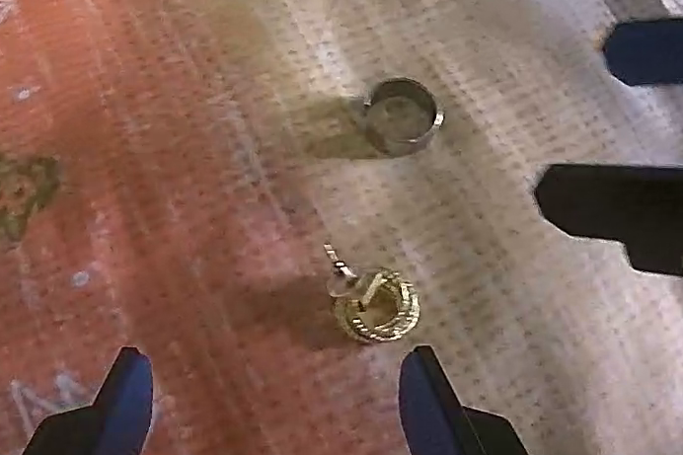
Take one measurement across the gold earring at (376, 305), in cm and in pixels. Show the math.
True span ≈ 2.2 cm
Edge pixels: (330, 288), (417, 321)
Span in pixels = √((417 − 330)² + (321 − 288)²) = 93 px
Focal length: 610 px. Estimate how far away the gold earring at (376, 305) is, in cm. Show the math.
Depth = focal length × true span ÷ span in pixels = 610 × 2.2 ÷ 93 = 14.4 cm
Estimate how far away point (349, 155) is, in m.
0.16
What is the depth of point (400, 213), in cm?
15.1
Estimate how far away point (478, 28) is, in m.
0.17
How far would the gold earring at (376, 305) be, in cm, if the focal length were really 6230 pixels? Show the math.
Depth = focal length × true span ÷ span in pixels = 6230 × 2.2 ÷ 93 = 147.4 cm
